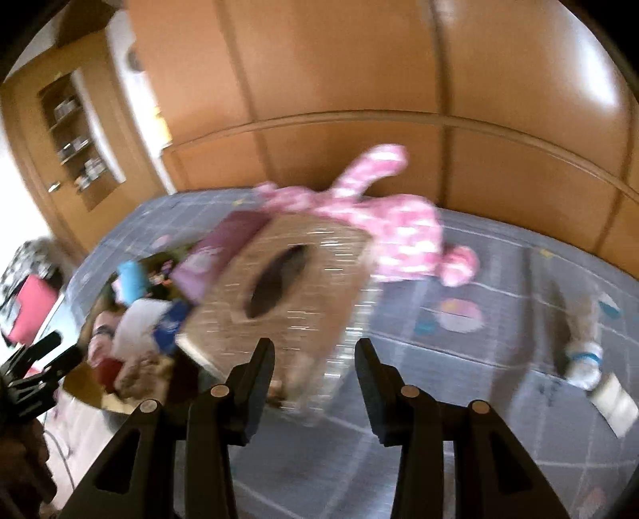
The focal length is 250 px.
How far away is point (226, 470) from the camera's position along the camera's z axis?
4.7 centimetres

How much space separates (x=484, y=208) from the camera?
0.362m

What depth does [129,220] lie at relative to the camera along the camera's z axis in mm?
732

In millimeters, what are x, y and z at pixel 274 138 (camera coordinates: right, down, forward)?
(-86, -304, 465)

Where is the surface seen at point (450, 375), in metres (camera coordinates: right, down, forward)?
(0.138, 0.098, 0.208)

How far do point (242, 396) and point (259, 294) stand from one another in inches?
4.40

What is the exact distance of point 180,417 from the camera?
67 millimetres

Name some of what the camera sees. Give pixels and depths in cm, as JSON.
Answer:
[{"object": "pink spotted plush", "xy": [383, 223], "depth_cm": 21.8}, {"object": "ornate tissue box", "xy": [279, 288], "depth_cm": 18.4}]

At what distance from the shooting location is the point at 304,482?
16.4 cm

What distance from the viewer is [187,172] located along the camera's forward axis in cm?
68.6

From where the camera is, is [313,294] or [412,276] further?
[412,276]

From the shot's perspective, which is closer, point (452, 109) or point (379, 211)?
point (379, 211)

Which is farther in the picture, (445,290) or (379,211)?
(445,290)

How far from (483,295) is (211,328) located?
30.5 centimetres

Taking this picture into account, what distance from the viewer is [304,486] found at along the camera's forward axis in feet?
0.528

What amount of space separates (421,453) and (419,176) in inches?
17.49

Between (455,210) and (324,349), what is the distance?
0.400m

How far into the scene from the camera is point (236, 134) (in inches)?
19.49
